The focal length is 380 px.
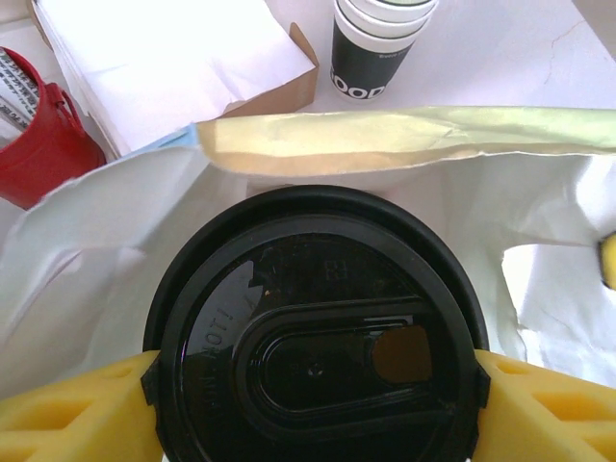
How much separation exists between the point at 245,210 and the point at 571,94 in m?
0.51

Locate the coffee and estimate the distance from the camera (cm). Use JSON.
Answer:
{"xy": [289, 279], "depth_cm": 8.9}

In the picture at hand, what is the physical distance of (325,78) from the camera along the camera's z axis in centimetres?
42.2

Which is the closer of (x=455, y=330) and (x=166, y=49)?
(x=455, y=330)

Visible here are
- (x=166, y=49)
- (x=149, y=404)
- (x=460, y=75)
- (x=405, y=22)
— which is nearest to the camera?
(x=149, y=404)

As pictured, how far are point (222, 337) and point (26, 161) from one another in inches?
10.73

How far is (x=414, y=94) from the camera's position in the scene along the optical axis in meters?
0.43

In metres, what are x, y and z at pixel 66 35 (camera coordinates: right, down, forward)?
(-0.230, -0.186, 0.356)

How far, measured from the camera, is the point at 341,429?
81 mm

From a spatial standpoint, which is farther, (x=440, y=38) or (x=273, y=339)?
(x=440, y=38)

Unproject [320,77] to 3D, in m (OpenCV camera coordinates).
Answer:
(0.014, -0.170, 0.421)

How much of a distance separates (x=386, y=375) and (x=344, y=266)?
26 millimetres

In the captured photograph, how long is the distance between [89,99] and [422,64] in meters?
0.36

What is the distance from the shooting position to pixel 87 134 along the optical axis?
1.093 feet

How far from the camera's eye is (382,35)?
0.31 metres

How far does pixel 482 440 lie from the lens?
0.08 meters

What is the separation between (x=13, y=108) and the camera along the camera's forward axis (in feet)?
0.94

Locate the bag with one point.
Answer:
(404, 135)

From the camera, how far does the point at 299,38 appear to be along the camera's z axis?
375 millimetres
